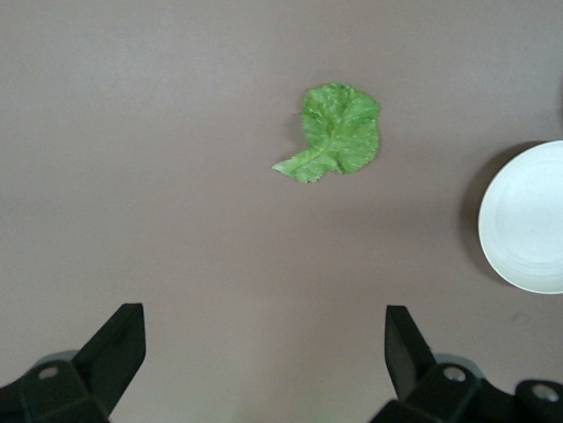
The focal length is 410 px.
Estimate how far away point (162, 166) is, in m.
0.605
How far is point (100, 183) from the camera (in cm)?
61.2
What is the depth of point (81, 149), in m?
0.603
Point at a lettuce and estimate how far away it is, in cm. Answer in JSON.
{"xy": [335, 132], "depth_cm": 57.8}
